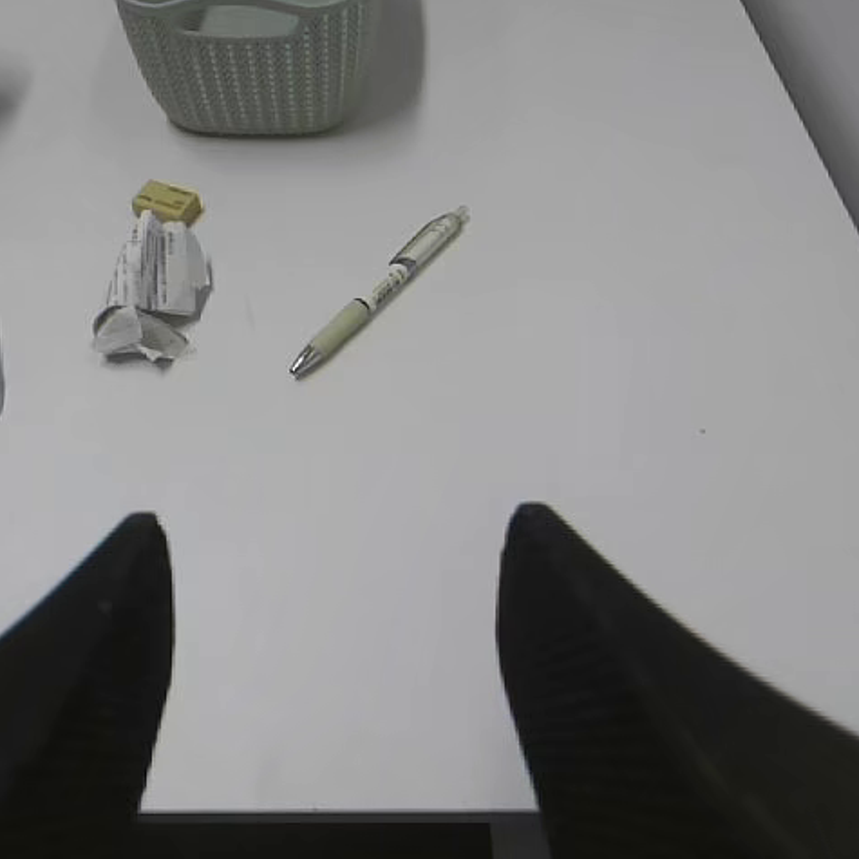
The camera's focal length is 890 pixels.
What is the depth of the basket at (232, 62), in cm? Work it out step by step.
Real span ≈ 13.1 cm
Edges: (138, 63), (368, 63)
Apparent span = 368 − 138 = 230 px
Distance from the camera = focal length × real span ÷ apparent span = 890 × 13.1 ÷ 230 = 50.7 cm
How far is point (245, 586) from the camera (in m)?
0.366
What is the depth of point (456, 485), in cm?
39.2
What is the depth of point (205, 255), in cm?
48.5
